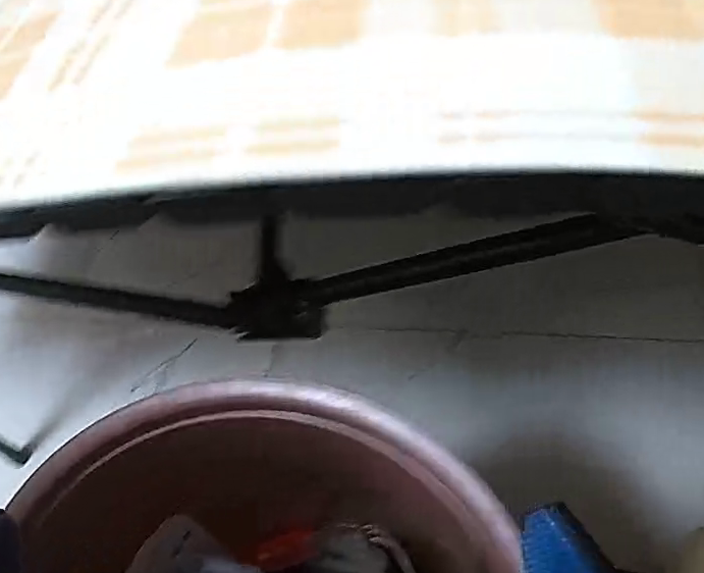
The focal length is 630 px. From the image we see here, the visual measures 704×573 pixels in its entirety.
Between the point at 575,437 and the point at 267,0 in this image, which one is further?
the point at 575,437

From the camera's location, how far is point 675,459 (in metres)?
0.528

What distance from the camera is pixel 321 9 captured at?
148mm

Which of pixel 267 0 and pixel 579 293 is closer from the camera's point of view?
pixel 267 0

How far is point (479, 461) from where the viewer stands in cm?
57.0

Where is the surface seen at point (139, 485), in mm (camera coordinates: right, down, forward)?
(-106, 99, 290)

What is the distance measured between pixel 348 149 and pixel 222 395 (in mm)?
184

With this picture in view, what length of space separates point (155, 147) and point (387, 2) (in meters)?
0.067

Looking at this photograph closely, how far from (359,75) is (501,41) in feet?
0.107

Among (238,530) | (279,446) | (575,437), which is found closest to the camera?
(279,446)

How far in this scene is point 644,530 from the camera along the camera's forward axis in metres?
0.500

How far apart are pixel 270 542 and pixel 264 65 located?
1.121 ft

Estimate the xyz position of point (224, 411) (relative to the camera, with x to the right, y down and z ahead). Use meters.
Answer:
(-0.057, 0.056, 0.274)

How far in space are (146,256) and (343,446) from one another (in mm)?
574

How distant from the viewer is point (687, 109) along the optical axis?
10.8cm

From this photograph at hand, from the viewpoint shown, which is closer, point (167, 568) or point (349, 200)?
point (349, 200)

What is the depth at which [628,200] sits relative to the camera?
105 mm

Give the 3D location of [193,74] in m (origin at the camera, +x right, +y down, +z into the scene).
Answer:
(-0.037, -0.051, 0.142)

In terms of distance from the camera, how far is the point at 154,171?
12.4 centimetres

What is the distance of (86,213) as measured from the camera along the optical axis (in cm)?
13.0

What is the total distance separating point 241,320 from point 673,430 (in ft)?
1.472

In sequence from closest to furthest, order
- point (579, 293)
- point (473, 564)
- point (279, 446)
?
point (473, 564) → point (279, 446) → point (579, 293)

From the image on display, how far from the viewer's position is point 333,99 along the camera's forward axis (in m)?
0.126
